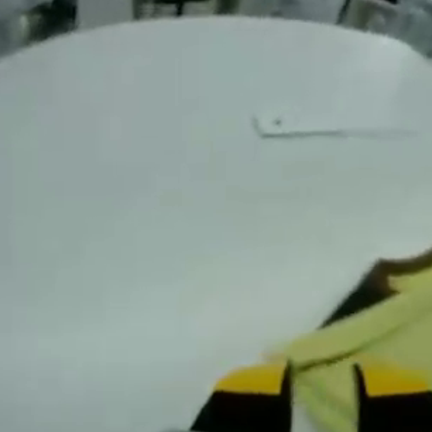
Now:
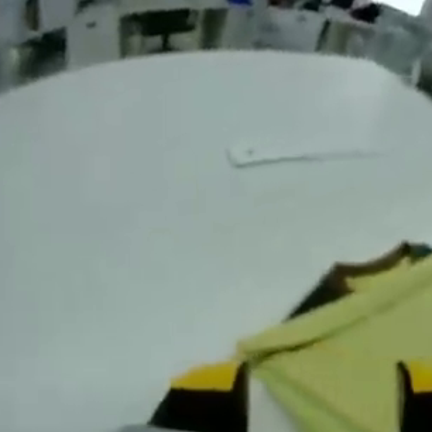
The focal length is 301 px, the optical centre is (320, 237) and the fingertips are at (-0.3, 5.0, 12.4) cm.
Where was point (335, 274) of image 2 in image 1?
[378, 271]
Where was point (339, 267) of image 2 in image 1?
[382, 263]
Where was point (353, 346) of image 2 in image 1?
[396, 355]
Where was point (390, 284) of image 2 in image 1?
out of view
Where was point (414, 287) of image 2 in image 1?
out of view
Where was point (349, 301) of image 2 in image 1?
[393, 303]
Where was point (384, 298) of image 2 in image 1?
[429, 302]
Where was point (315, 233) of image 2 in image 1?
[353, 221]
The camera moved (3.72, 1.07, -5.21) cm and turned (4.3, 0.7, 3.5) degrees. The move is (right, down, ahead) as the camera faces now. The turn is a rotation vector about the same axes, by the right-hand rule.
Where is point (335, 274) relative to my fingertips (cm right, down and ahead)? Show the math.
Match in image 1: (378, 271)
Lens distortion: small
Corrected for the turn = (378, 271) rotated by (-4.3, -0.7, -3.5) degrees = (377, 290)
Parallax in x = 377 − 335 = 42 px
Pixels from centre = 377 − 320 = 57 px
Depth = (focal length × move right − pixels from centre × move ahead) / parallax = (301 × 3.72 − 57 × (-5.21)) / 42 = (1119.72 − (-296.97)) / 42 = 1416.69 / 42 = 33.7 cm
Right of the camera = (x − centre x) × depth / focal length = (335 − 320) × 33.7 / 301 = 1.7 cm
Down from the camera = (y − centre y) × depth / focal length = (274 − 237) × 33.7 / 301 = 4.1 cm
Offset = (right, down, depth) − fingertips = (1.7, 4.1, 33.7) − (-0.3, 5.0, 12.4) = (2.0, -0.9, 21.3) cm
Between the fingers? no
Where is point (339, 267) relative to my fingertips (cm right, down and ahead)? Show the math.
Match in image 1: (382, 263)
Lens distortion: small
Corrected for the turn = (382, 263) rotated by (-4.3, -0.7, -3.5) degrees = (381, 282)
Parallax in x = 381 − 339 = 42 px
Pixels from centre = 381 − 320 = 61 px
Depth = (focal length × move right − pixels from centre × move ahead) / parallax = (301 × 3.72 − 61 × (-5.21)) / 42 = (1119.72 − (-317.81)) / 42 = 1437.53 / 42 = 34.2 cm
Right of the camera = (x − centre x) × depth / focal length = (339 − 320) × 34.2 / 301 = 2.2 cm
Down from the camera = (y − centre y) × depth / focal length = (267 − 237) × 34.2 / 301 = 3.4 cm
Offset = (right, down, depth) − fingertips = (2.2, 3.4, 34.2) − (-0.3, 5.0, 12.4) = (2.5, -1.6, 21.8) cm
Between the fingers? no
